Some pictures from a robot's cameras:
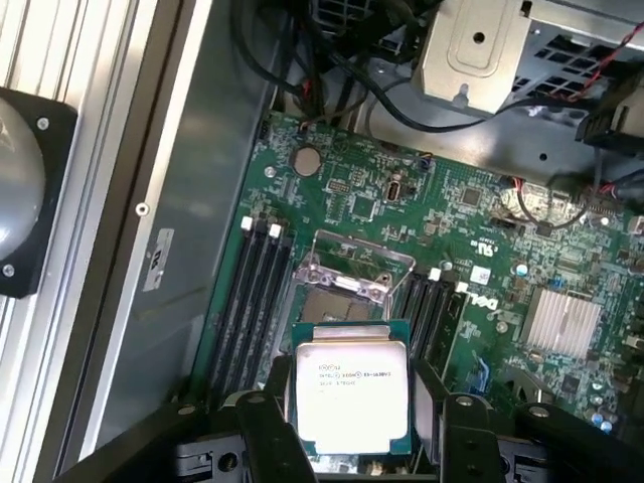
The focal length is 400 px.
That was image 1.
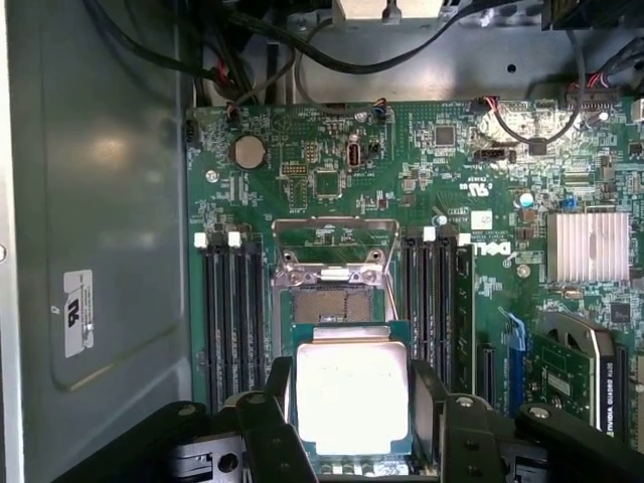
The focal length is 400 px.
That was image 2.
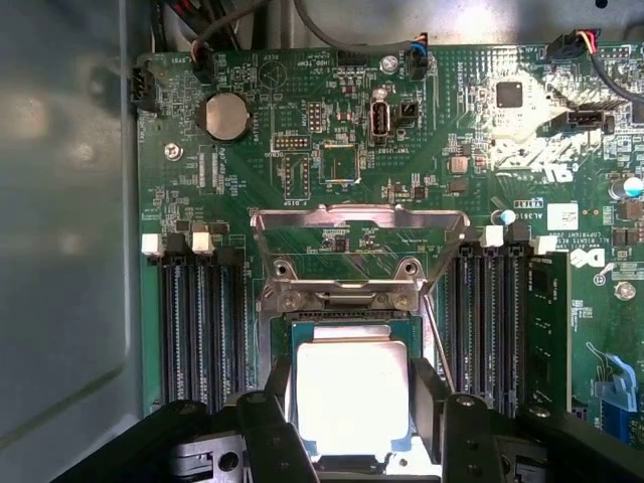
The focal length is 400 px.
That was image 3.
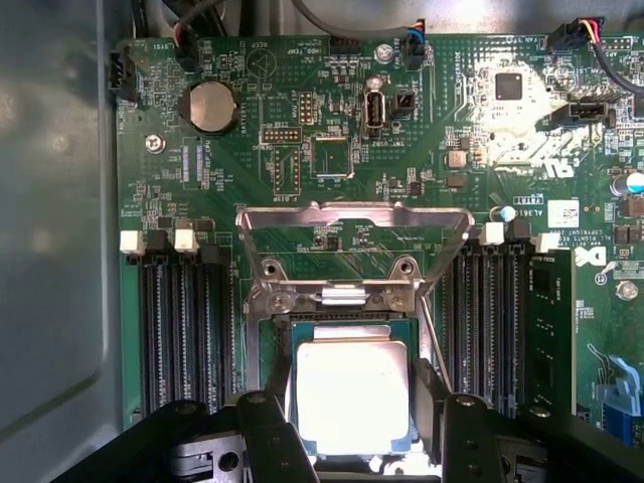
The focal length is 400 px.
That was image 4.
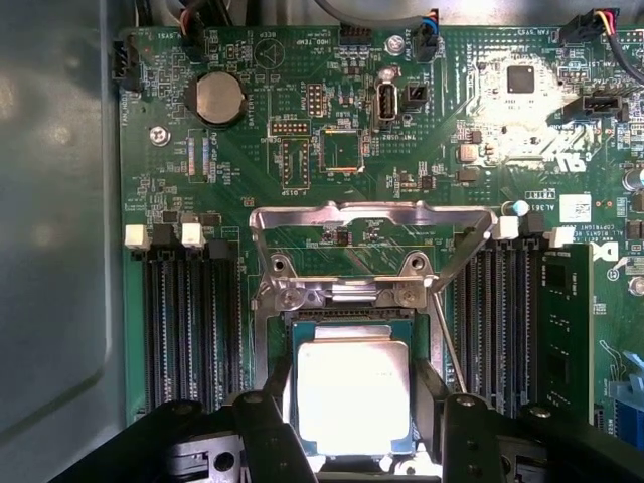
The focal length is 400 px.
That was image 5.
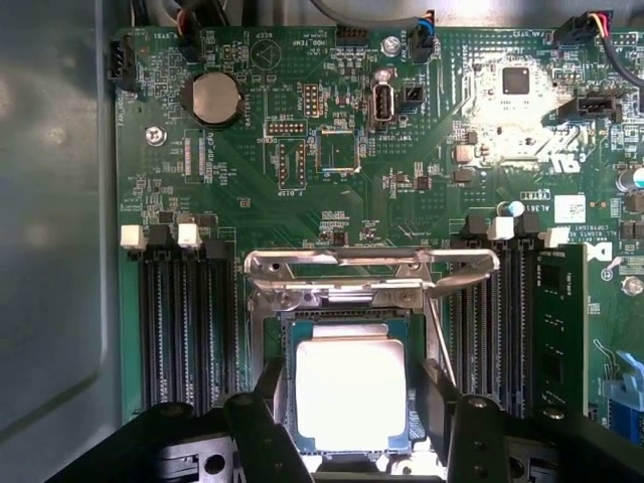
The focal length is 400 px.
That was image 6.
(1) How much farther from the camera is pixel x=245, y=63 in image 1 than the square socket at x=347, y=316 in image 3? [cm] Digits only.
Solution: 6.4
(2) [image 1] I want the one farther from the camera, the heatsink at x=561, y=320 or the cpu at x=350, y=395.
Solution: heatsink
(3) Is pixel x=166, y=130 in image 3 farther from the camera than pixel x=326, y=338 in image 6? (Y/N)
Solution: Y
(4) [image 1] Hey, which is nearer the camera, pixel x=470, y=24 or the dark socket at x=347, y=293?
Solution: pixel x=470, y=24
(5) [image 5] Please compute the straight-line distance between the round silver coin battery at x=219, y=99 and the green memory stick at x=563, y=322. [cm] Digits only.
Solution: 15.4
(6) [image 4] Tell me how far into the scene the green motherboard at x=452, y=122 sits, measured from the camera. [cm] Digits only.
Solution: 16.4
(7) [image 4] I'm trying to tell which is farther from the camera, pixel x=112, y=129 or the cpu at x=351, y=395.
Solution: pixel x=112, y=129
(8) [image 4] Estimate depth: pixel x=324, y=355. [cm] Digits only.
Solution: 13.5
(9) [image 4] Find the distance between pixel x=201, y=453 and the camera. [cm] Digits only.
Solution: 9.1
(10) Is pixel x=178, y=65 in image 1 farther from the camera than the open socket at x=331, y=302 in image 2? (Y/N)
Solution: N
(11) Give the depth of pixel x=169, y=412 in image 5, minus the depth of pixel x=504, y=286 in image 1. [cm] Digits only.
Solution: -19.2
